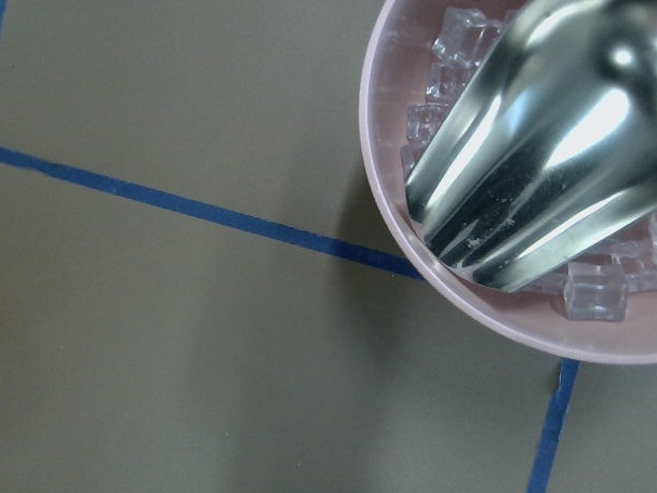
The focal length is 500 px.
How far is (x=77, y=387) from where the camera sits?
1.029 feet

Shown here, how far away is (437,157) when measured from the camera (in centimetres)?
22.5

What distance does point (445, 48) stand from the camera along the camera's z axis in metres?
0.258

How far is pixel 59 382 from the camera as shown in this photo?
1.034ft

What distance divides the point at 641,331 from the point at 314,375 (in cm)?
17.1

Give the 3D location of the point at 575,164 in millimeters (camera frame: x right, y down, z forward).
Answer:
(107, -35, 215)

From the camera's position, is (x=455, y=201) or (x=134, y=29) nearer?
(x=455, y=201)

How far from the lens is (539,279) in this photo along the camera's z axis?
242 millimetres

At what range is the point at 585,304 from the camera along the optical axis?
0.780ft

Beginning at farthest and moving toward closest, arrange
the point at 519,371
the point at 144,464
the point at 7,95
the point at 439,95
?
the point at 7,95
the point at 144,464
the point at 519,371
the point at 439,95

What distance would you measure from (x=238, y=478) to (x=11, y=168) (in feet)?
0.802

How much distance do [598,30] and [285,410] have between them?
9.88 inches

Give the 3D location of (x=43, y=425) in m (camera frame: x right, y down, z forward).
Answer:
(-0.178, 0.112, 0.315)

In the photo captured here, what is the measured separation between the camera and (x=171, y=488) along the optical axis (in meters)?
0.304

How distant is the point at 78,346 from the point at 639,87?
33.4cm

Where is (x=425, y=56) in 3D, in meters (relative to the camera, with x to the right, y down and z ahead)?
(0.050, -0.099, 0.259)

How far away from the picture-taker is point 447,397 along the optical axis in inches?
11.40

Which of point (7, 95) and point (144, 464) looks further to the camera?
point (7, 95)

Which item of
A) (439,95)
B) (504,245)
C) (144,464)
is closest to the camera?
(504,245)

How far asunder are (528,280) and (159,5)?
0.278m

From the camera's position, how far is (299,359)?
30.0 centimetres

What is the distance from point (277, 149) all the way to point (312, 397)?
0.496ft

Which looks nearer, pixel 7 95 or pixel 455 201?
pixel 455 201
